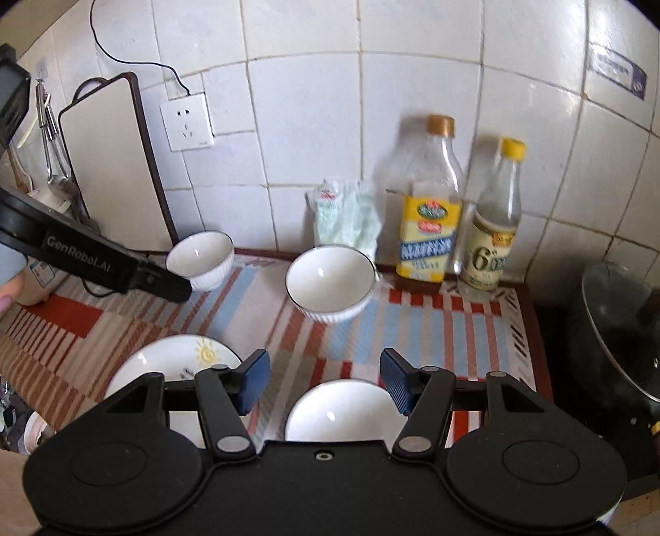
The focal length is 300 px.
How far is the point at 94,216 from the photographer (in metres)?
0.540

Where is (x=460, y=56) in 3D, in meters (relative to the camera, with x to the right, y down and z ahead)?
(0.161, -0.273, 0.263)

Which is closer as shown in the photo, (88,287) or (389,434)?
(389,434)

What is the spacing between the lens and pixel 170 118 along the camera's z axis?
1.288ft

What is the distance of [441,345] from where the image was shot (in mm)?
386

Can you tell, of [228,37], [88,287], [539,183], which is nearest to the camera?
[228,37]

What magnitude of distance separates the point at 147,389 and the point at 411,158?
40.1cm

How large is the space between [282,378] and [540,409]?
332mm

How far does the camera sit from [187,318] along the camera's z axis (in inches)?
17.42

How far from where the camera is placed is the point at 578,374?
285mm

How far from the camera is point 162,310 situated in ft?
1.501

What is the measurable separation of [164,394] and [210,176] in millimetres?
468

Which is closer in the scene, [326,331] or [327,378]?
[327,378]

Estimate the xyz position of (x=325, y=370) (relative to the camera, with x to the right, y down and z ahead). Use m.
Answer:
(0.002, 0.102, 0.372)

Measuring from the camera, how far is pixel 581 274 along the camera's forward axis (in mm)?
412

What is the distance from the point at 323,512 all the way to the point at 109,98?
1.979 ft

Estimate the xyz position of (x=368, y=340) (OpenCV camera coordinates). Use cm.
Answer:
(5.9, 6.9, 40.0)

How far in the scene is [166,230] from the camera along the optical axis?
51.4cm

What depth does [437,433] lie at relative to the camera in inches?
2.37

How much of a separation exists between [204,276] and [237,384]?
358 mm

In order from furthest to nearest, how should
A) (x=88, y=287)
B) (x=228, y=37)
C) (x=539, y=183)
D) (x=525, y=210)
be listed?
(x=88, y=287), (x=525, y=210), (x=539, y=183), (x=228, y=37)

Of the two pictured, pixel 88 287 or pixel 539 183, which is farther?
pixel 88 287

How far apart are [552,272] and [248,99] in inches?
22.02
